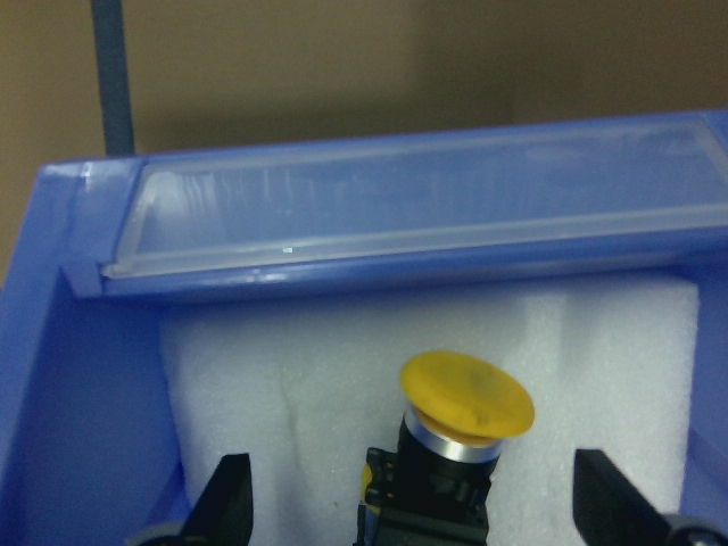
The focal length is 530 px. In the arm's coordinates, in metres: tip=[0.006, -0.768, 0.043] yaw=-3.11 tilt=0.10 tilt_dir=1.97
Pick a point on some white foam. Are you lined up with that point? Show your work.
White foam: pixel (289, 381)
Going straight down, the gripper lands at: (408, 464)
Gap right in the image ≈ -0.036 m
Gap up in the image ≈ 0.021 m
Image right, in the arm's axes = (cos(yaw), sin(yaw)) = (cos(-3.11), sin(-3.11)) = (-1.000, -0.032)
Image up, in the arm's axes = (-sin(yaw), cos(yaw)) = (0.032, -1.000)
Move = gap right * image right + gap up * image up = -0.036 * (-1.000, -0.032) + 0.021 * (0.032, -1.000) = (0.037, -0.020) m
Goal = tip + move = (0.006, -0.768) + (0.037, -0.020) = (0.043, -0.788) m
Length of the move = sqrt(0.037^2 + (-0.020)^2) = 0.042 m
Lined up (within 0.02 m)? 0.042 >= 0.02, so no
